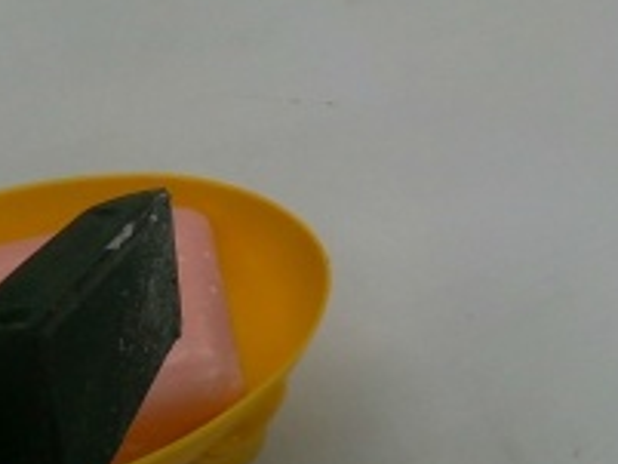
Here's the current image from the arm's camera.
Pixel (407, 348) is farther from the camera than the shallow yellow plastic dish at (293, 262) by 3.6cm.
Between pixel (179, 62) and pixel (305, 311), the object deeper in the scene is pixel (179, 62).
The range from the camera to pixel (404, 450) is 18.8cm.
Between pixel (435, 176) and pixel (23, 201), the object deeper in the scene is pixel (435, 176).
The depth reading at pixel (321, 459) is 18.7cm.
